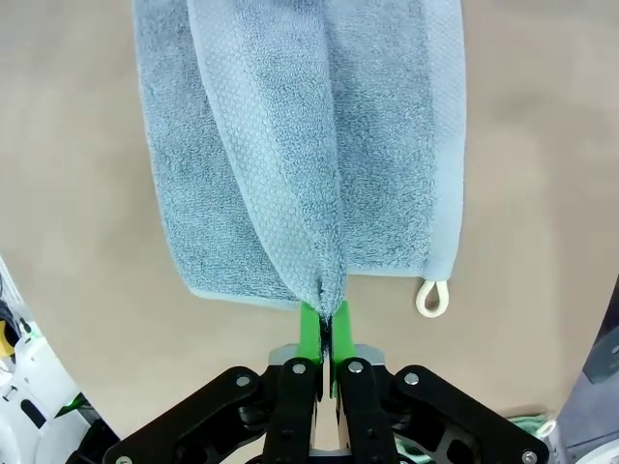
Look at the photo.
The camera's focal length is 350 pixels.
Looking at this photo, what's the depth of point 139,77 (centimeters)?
Roughly 18.3 cm
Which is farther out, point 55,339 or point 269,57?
Point 55,339
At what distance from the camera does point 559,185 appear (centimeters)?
Roughly 17.4 cm
